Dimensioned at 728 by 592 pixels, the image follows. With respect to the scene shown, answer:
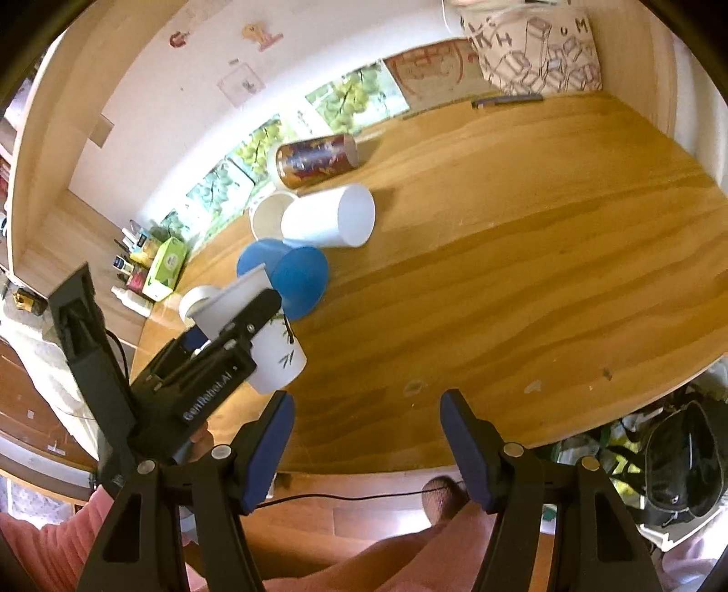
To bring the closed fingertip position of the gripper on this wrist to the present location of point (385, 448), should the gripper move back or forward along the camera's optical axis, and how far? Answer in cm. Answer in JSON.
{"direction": "forward", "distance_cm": 5.6}

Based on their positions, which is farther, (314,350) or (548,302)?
(314,350)

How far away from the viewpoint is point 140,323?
56.9 centimetres

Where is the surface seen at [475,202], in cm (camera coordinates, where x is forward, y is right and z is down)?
(23.6, 10.1, -11.2)

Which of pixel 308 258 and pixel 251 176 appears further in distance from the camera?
pixel 251 176

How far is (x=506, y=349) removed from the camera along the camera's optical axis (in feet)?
0.569

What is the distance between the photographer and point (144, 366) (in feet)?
1.554

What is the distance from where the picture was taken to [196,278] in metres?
0.473

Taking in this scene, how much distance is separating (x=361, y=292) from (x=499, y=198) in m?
0.158

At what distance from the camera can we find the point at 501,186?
0.752 feet

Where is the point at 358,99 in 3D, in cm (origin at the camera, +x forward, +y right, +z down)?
(39.2, -1.9, -40.0)

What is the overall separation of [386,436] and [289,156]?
35.8 cm

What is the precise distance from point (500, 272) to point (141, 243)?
2.518 feet

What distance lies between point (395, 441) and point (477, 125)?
377mm

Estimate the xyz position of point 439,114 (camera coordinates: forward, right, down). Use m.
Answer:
(0.334, 0.108, -0.314)

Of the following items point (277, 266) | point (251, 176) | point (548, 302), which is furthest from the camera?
point (251, 176)

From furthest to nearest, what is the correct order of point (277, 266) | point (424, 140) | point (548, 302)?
1. point (424, 140)
2. point (277, 266)
3. point (548, 302)

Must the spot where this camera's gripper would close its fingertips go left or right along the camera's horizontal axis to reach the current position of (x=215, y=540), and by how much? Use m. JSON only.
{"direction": "left", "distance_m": 0.035}

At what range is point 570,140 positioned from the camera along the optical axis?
0.209m

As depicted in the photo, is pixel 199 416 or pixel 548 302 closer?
pixel 199 416

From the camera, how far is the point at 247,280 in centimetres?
17.7

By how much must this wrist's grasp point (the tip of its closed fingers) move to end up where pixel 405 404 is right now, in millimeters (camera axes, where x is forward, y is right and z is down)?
(63, 25, 22)

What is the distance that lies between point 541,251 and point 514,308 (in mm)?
56

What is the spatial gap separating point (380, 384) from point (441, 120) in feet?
1.211

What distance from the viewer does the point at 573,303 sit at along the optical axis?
0.161m

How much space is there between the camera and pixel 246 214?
47.3cm

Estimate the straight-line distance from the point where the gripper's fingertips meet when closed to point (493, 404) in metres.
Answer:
0.088
